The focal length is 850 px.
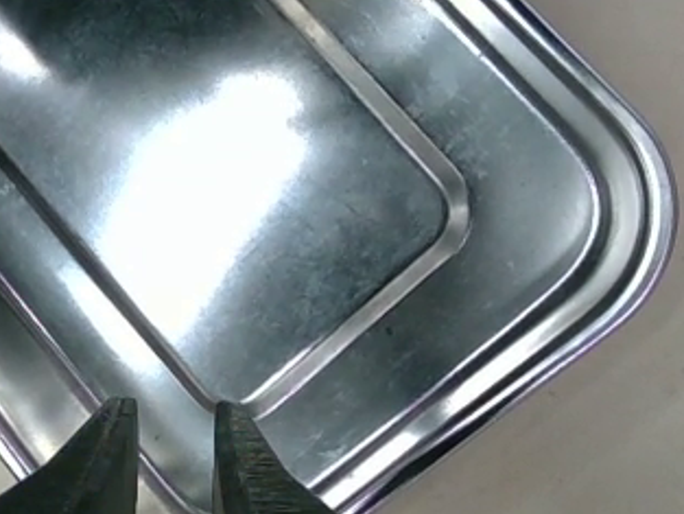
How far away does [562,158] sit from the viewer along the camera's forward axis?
21.7 cm

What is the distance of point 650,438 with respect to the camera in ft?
0.713

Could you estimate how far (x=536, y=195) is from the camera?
218 mm

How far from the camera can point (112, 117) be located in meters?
0.236

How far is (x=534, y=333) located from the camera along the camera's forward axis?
0.217 metres

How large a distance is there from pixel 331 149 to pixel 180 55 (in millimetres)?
49

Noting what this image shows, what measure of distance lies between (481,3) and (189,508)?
5.94 inches

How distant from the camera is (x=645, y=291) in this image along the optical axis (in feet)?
0.676

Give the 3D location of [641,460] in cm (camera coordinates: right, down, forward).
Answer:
(7.2, 5.0, 21.8)

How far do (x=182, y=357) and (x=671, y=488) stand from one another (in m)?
0.129

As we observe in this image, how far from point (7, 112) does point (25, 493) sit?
0.175m

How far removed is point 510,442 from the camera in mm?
223

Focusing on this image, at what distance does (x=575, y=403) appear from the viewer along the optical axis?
220 mm

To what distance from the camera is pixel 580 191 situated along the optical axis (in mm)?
217

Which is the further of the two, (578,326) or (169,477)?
(169,477)

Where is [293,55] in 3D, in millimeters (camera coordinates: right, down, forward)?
(-13, -52, 226)

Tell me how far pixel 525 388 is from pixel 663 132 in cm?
6.8

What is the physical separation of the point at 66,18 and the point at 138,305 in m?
0.084

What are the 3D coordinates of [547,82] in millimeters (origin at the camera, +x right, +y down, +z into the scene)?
(48, -41, 215)

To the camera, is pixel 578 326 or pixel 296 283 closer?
pixel 578 326
